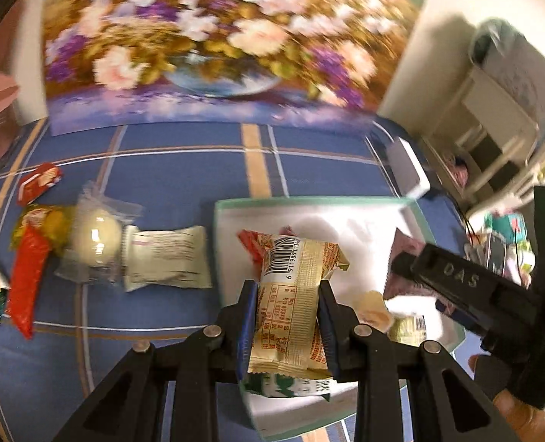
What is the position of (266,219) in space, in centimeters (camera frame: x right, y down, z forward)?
(-0.6, -0.1, 26.7)

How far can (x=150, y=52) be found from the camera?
0.23 metres

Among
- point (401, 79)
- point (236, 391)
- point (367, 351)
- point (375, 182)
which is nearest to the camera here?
point (367, 351)

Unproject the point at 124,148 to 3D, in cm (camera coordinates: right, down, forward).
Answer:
(-21.3, -10.5, 27.7)

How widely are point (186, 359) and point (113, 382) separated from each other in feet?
0.09

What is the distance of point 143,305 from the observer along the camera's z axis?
7.51 inches

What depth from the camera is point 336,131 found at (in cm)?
39.6

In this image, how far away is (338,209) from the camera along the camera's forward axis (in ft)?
0.97

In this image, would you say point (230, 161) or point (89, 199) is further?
point (230, 161)

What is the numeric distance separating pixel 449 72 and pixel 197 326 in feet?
2.31

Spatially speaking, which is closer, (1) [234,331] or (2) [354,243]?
(1) [234,331]

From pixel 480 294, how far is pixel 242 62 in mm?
358

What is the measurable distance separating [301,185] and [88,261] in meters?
0.27

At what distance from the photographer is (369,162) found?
0.39 m

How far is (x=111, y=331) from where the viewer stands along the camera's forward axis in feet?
0.55

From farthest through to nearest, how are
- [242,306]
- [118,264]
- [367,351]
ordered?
[118,264]
[242,306]
[367,351]

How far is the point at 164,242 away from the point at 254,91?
0.25 metres

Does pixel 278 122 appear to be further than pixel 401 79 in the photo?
No

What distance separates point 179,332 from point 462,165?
0.85 meters

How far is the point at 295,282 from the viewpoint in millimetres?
124

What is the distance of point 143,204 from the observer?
24.4 cm

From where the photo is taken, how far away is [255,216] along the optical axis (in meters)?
0.26

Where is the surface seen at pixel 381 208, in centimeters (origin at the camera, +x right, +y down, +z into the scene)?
(15.9, -2.0, 31.9)
